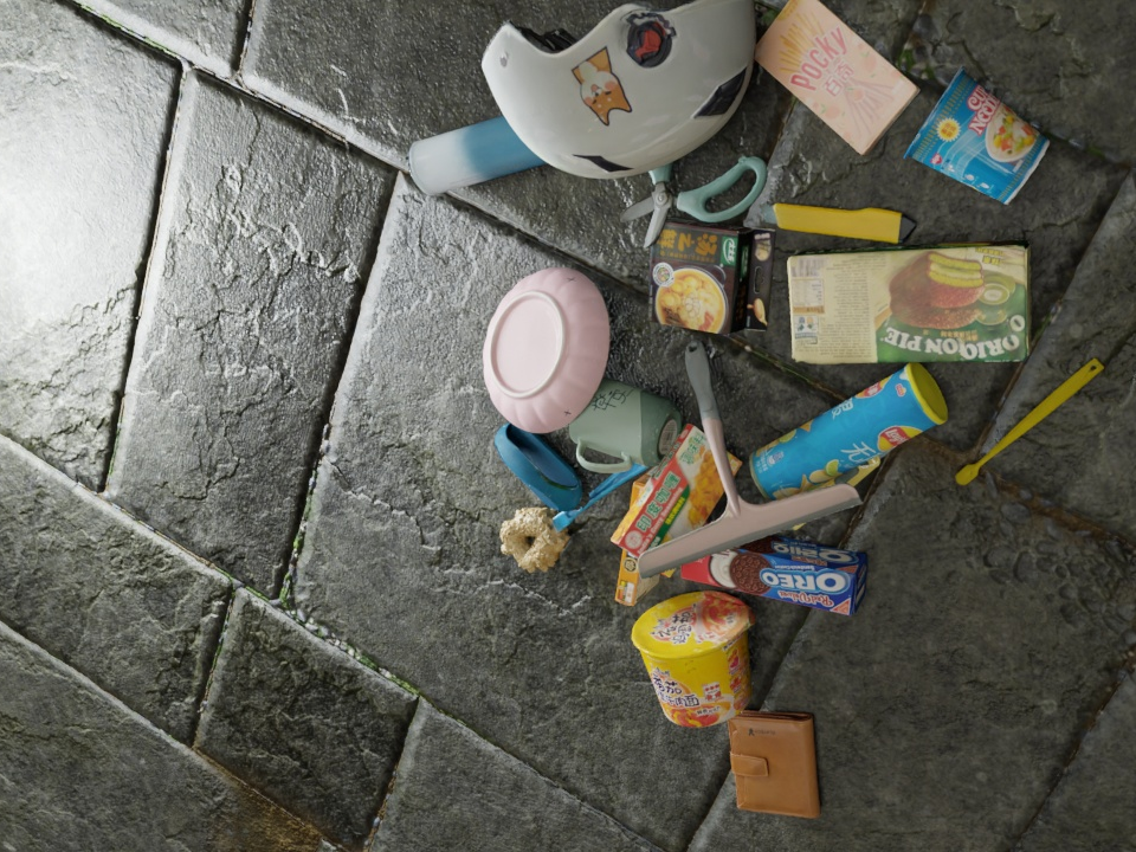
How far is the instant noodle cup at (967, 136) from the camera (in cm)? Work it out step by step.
Edge pixels: (932, 109), (1031, 174)
Real size across the view ≈ 11.2 cm
Size in pixels = √((1031 − 932)² + (174 − 109)²) = 118 px
Focal length ≈ 1090 px
Distance = focal length × real size / size in pixels = 1090 × 11.2 / 118 = 103.5 cm
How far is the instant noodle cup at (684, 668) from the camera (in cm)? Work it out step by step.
Edge pixels: (693, 592), (693, 728)
Real size across the view ≈ 15.8 cm
Size in pixels = 728 − 592 = 136 px
Distance = focal length × real size / size in pixels = 1090 × 15.8 / 136 = 126.6 cm
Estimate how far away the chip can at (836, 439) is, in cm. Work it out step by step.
Edge pixels: (761, 494), (941, 390)
Real size across the view ≈ 22.1 cm
Size in pixels = √((941 − 761)² + (494 − 390)²) = 208 px
Distance = focal length × real size / size in pixels = 1090 × 22.1 / 208 = 115.8 cm
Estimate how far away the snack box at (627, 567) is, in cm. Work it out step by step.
Edge pixels: (647, 473), (634, 605)
Real size across the view ≈ 15.5 cm
Size in pixels = √((647 − 634)² + (605 − 473)²) = 133 px
Distance = focal length × real size / size in pixels = 1090 × 15.5 / 133 = 127.0 cm
